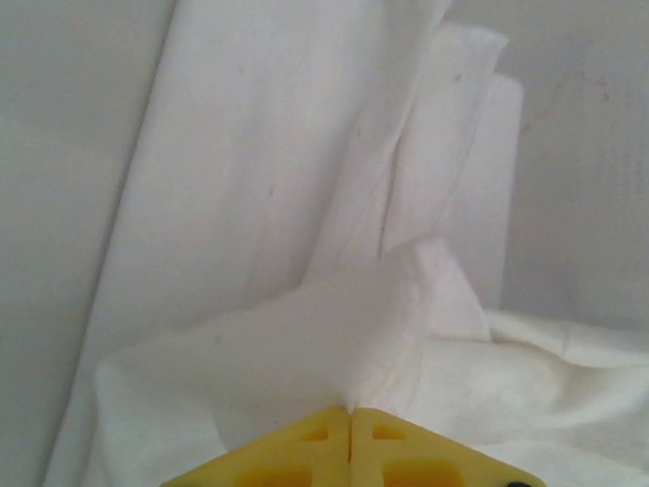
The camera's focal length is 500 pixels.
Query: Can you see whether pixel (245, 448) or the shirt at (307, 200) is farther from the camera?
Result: The shirt at (307, 200) is further away.
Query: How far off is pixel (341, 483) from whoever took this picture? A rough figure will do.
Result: Around 6 cm.
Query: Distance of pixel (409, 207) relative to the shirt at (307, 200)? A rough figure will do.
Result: Approximately 6 cm.
